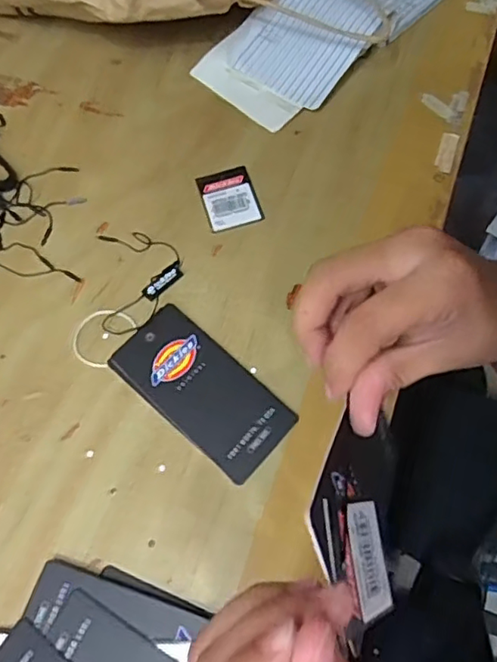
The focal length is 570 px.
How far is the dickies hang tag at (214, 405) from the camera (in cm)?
33.3
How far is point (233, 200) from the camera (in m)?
0.401
